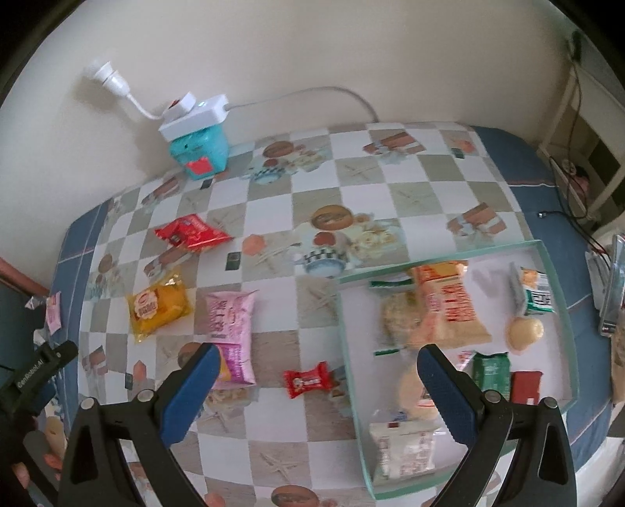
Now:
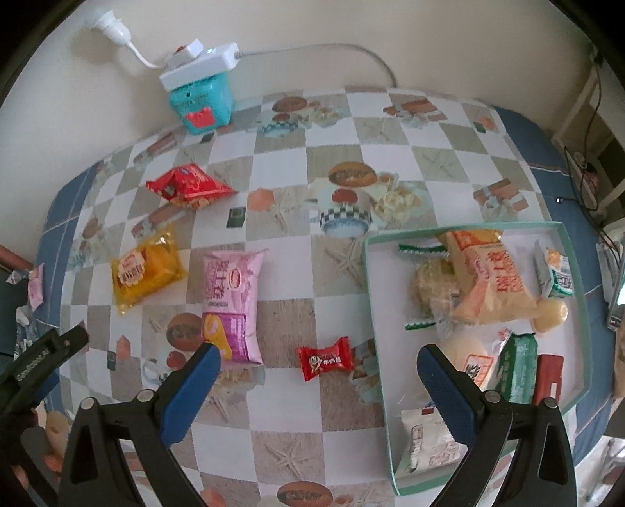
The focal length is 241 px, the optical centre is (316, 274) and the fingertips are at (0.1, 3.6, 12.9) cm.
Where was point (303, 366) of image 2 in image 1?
[289, 386]
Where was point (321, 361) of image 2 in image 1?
[303, 382]
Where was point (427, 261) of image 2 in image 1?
[394, 295]
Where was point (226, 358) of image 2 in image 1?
[226, 379]
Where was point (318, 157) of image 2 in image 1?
[302, 202]
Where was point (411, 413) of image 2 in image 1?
[378, 427]
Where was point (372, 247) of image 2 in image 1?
[346, 285]
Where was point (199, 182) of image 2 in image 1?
[199, 232]
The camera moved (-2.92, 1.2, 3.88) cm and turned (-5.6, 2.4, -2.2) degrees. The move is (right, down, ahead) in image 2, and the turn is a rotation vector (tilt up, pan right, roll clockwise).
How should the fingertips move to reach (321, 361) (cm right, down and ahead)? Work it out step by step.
Match in image 1: (303, 382)
Lens distortion: too large to triangulate
Depth by eye ~ 18.0 cm
Right of the camera ~ 0.4 cm
Down from the camera ~ 6.8 cm
From the fingertips = (right, down, depth) - fingertips = (0.4, 6.8, 18.0) - (0.1, 3.6, 12.9) = (0.3, 3.2, 5.1) cm
Is that point where the fingertips would close? no
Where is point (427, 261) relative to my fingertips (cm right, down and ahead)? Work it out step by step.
Match in image 1: (394, 295)
Lens distortion: too large to triangulate
Depth by eye ~ 18.9 cm
Right of the camera ~ 9.4 cm
Down from the camera ~ -1.1 cm
From the fingertips = (right, down, depth) - fingertips = (9.4, -1.1, 18.9) - (0.1, 3.6, 12.9) = (9.3, -4.7, 6.0) cm
Is that point where the fingertips would close? no
